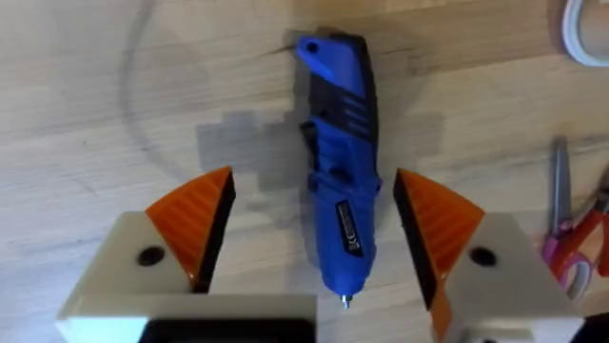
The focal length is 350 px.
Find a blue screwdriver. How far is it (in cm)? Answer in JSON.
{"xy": [339, 130], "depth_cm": 22.6}
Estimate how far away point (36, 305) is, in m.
0.282
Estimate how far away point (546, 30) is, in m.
0.261
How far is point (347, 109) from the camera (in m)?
0.221
